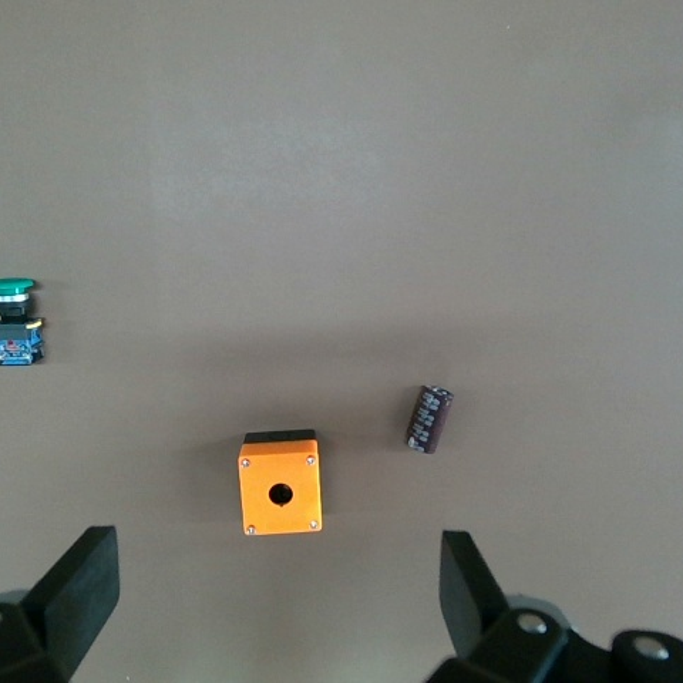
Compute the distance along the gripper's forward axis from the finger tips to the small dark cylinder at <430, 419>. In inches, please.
It's 14 in.
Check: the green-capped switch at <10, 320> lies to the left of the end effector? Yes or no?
Yes.
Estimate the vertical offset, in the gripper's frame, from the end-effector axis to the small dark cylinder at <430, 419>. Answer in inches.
It's 2 in down in the gripper's frame.
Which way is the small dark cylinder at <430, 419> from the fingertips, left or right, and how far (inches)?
I'd say 5 in to the right.
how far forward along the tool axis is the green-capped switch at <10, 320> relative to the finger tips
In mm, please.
It's 343 mm.
